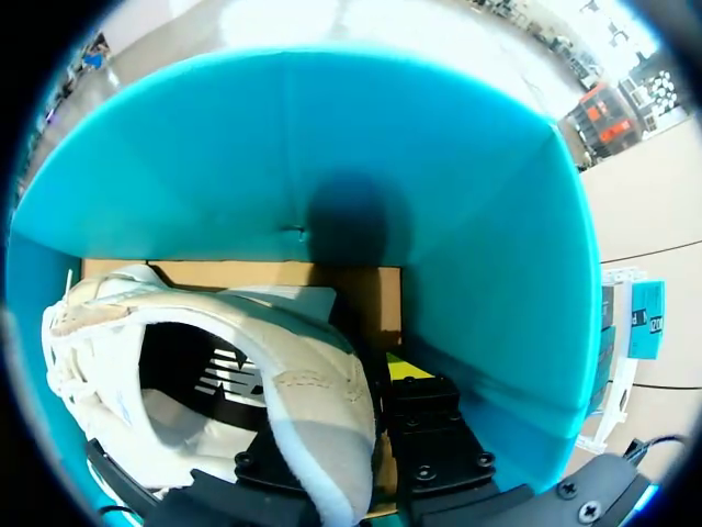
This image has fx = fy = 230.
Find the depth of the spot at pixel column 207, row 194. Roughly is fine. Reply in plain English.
Roughly 0.07 metres from the viewpoint.
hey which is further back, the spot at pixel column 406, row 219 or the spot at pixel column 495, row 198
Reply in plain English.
It would be the spot at pixel column 406, row 219.
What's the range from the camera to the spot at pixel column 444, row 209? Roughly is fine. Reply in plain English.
Roughly 0.08 metres from the viewpoint.
